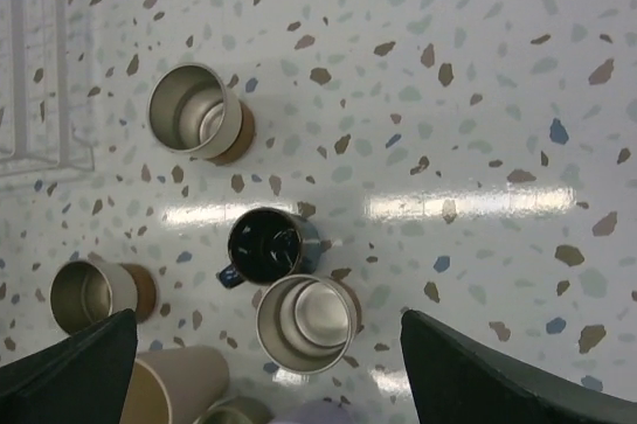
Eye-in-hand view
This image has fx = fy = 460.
Determine the left-right offset of the cups @ <265, 244> from the fingertips. Report lengths in m.
0.004 to the left
I'd like the distance from the camera to the cups @ <265, 244>. Report lengths in m.
0.403
